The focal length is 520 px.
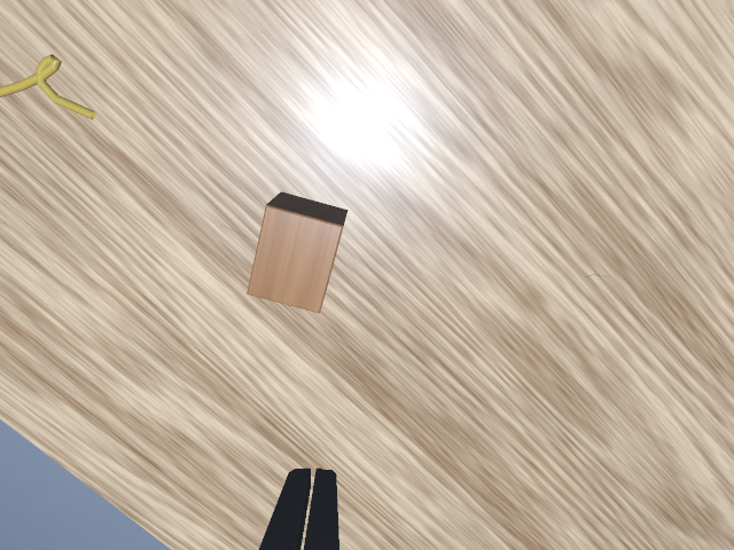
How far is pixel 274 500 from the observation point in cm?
29.0

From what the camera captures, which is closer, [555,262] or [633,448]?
[555,262]

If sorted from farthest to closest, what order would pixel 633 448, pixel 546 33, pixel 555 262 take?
pixel 633 448
pixel 555 262
pixel 546 33

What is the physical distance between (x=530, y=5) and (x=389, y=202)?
0.322ft

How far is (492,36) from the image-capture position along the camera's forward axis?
0.703ft

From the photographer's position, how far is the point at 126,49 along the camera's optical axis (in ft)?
0.716

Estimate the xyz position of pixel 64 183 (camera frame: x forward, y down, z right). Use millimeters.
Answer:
(237, -42, -140)

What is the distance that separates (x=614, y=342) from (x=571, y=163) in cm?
9.2

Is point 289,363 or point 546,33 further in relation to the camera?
point 289,363

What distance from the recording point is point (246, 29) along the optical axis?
21.5 cm

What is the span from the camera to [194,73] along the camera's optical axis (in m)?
0.221

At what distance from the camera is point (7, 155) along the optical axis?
23.3cm

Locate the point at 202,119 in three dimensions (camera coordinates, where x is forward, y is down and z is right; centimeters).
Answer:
(22.7, -6.9, -7.3)

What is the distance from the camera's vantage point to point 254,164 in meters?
0.232

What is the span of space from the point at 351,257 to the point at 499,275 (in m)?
0.071

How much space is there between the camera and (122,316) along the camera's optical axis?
25.7cm

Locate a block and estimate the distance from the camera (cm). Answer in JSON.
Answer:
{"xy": [296, 251], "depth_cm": 20.9}

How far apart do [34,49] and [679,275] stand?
30.6 cm
